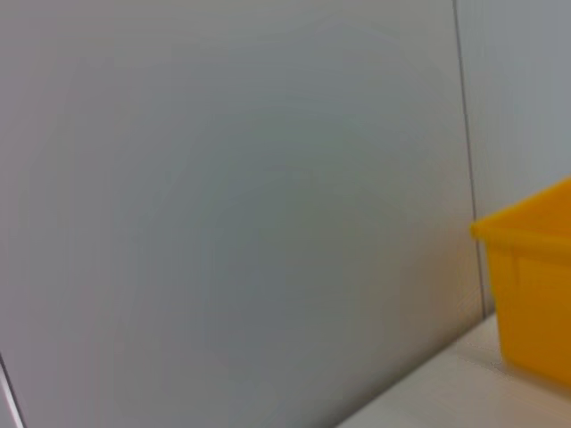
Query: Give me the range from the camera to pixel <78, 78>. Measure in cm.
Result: 27.7
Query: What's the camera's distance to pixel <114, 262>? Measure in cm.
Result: 30.1
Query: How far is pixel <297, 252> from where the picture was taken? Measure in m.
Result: 0.379
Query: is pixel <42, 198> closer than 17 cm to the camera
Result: no
